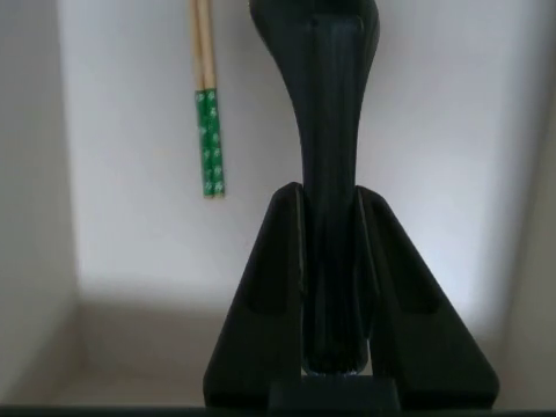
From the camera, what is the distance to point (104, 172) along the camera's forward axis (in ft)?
0.946

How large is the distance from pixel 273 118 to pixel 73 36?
146mm

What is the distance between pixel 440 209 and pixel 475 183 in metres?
0.030

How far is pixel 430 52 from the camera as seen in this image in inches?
9.68

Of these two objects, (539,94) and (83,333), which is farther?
(83,333)

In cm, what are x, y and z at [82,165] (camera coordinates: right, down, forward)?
(-14.4, -3.2, 28.7)

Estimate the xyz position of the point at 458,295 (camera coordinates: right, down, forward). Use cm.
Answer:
(13.9, 6.8, 28.2)

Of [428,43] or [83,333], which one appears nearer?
[428,43]

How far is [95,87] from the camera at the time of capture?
272mm

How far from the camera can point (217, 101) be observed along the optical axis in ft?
0.872

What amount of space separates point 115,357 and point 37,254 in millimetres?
124

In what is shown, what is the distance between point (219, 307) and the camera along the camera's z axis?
12.07 inches

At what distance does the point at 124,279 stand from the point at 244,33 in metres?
0.210

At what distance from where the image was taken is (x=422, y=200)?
0.881 ft

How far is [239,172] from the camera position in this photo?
0.912 feet

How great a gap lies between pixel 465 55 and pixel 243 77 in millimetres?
149

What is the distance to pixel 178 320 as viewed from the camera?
1.036 ft

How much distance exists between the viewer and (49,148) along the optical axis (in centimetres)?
26.6

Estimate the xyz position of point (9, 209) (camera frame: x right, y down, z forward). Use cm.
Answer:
(-16.4, 0.0, 24.1)

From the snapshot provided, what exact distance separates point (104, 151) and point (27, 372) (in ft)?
0.534
